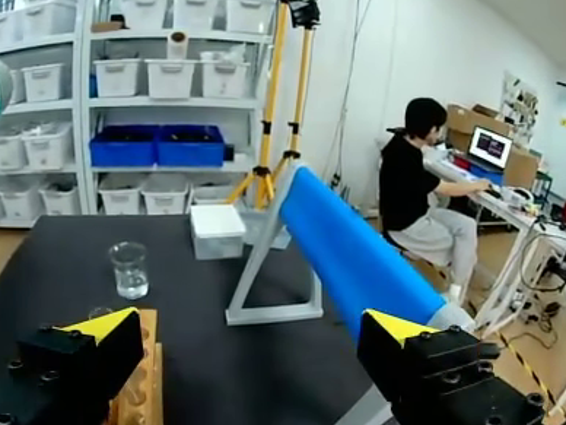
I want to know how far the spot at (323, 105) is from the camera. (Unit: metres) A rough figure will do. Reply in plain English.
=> From the viewpoint of this photo, the spot at (323, 105) is 2.5 metres away.
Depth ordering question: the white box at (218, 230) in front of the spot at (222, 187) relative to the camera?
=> Yes.
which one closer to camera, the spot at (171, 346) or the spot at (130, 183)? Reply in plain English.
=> Between the spot at (171, 346) and the spot at (130, 183), the lens is nearest to the spot at (171, 346).
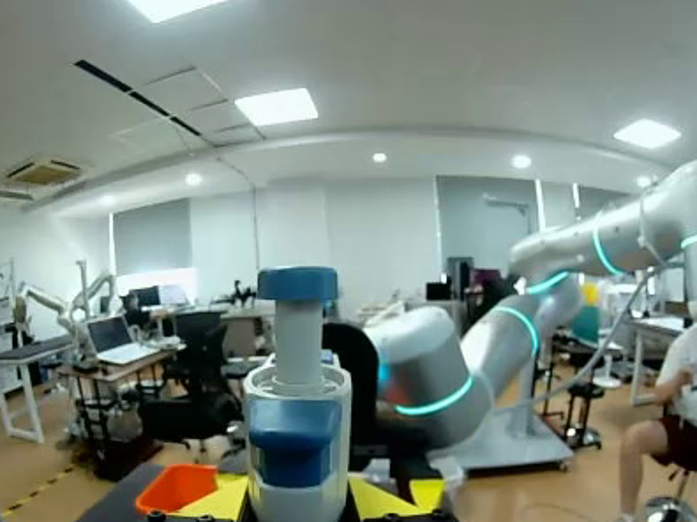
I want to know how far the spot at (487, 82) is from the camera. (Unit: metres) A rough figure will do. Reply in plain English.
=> From the viewpoint of this photo, the spot at (487, 82) is 2.6 metres away.
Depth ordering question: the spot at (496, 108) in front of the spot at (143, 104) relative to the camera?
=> No.
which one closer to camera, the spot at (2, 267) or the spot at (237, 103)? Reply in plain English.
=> Between the spot at (2, 267) and the spot at (237, 103), the lens is nearest to the spot at (237, 103).
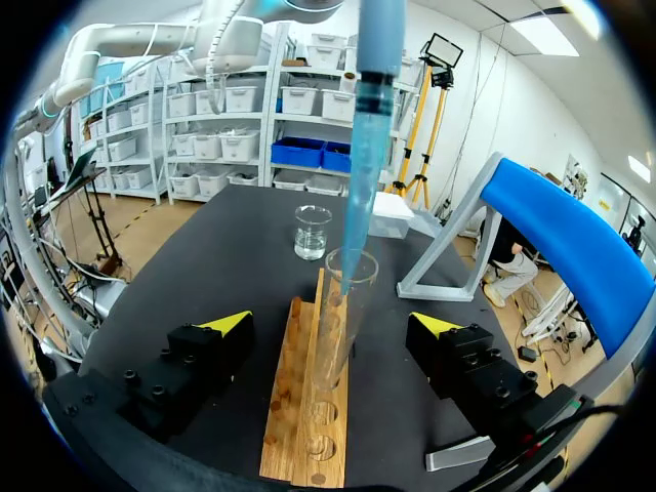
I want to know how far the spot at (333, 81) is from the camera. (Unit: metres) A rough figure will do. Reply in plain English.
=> From the viewpoint of this photo, the spot at (333, 81) is 1.7 metres away.
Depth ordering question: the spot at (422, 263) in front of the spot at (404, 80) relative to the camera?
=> Yes.
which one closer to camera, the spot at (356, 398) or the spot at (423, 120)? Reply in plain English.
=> Between the spot at (356, 398) and the spot at (423, 120), the lens is nearest to the spot at (356, 398).
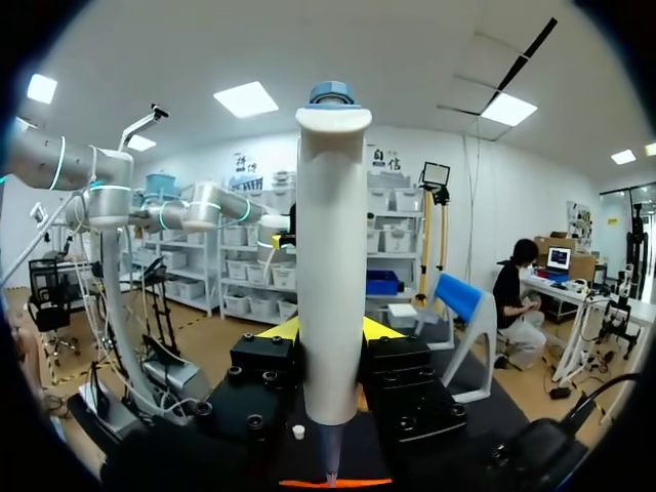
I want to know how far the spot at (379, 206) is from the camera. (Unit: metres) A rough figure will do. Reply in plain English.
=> From the viewpoint of this photo, the spot at (379, 206) is 2.2 metres away.
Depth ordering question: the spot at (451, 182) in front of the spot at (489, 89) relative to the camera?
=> No.
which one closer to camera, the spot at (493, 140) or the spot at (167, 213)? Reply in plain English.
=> Between the spot at (493, 140) and the spot at (167, 213), the lens is nearest to the spot at (167, 213).
